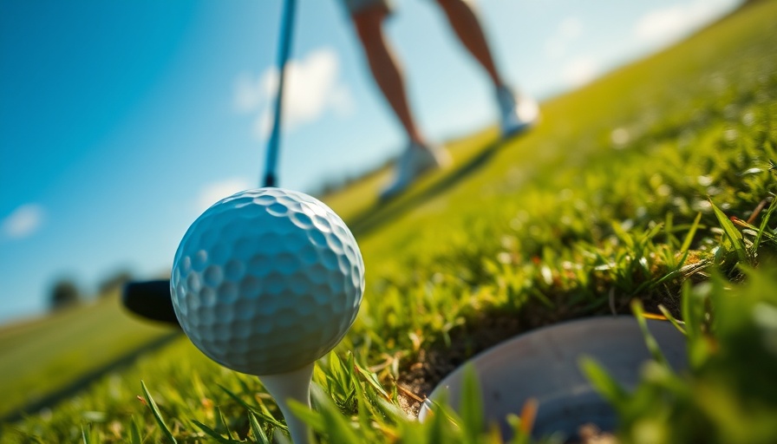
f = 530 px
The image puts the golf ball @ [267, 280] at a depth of 12 cm.
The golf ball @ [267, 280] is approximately 4 cm in width.
